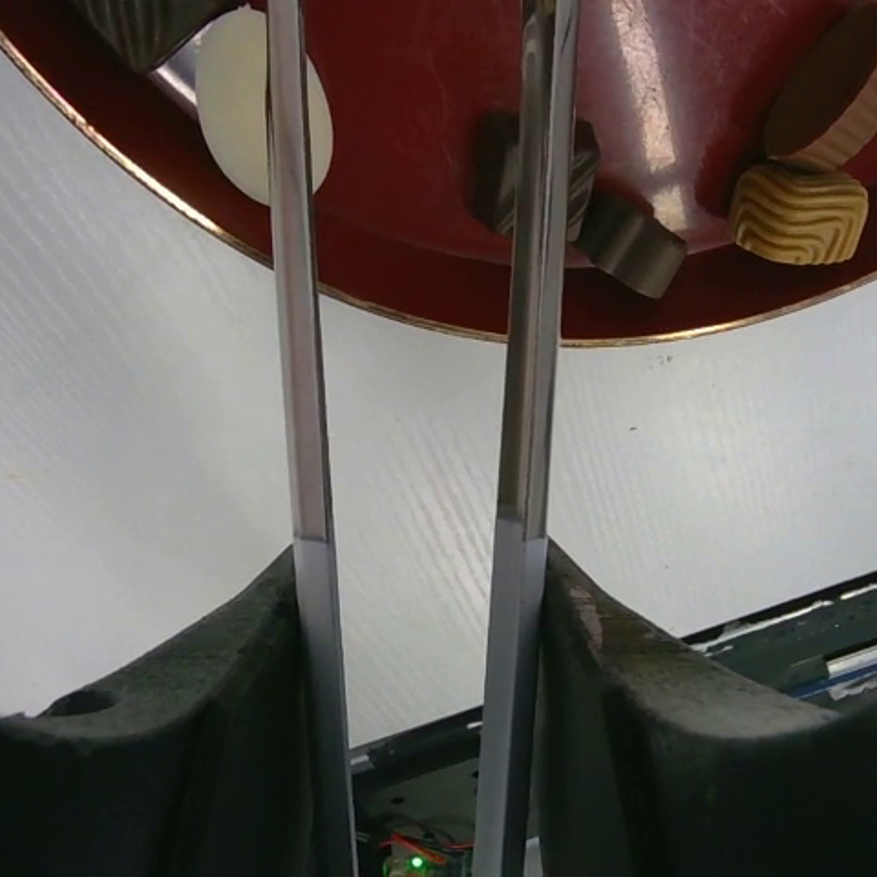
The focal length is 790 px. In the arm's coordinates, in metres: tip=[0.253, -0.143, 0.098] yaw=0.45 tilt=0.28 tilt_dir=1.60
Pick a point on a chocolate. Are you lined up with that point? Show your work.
Chocolate: at (629, 245)
Where the gripper would land: (387, 318)
Error right in the image ≈ 0.057 m
Error up in the image ≈ 0.029 m
Image right, in the arm's axes = (cos(yaw), sin(yaw)) = (cos(0.45), sin(0.45)) = (0.900, 0.435)
Image up, in the arm's axes = (-sin(yaw), cos(yaw)) = (-0.435, 0.900)
Move = error right × image right + error up × image up = 0.057 × (0.900, 0.435) + 0.029 × (-0.435, 0.900) = (0.039, 0.051) m
New position = tip + move = (0.253, -0.143) + (0.039, 0.051) = (0.292, -0.092) m
Distance to move = √(0.039² + 0.051²) = 0.064 m
Lined up (within 0.02 m)? 0.064 ≥ 0.02, so no
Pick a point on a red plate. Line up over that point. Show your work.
Red plate: at (682, 59)
Where the gripper would land: (387, 318)
Error right in the image ≈ 0.071 m
Error up in the image ≈ 0.067 m
Image right, in the arm's axes = (cos(yaw), sin(yaw)) = (cos(0.45), sin(0.45)) = (0.900, 0.435)
Image up, in the arm's axes = (-sin(yaw), cos(yaw)) = (-0.435, 0.900)
Move = error right × image right + error up × image up = 0.071 × (0.900, 0.435) + 0.067 × (-0.435, 0.900) = (0.035, 0.091) m
New position = tip + move = (0.253, -0.143) + (0.035, 0.091) = (0.288, -0.052) m
Distance to move = √(0.035² + 0.091²) = 0.097 m
Lined up before moving (within 0.02 m)? 0.097 ≥ 0.02, so no
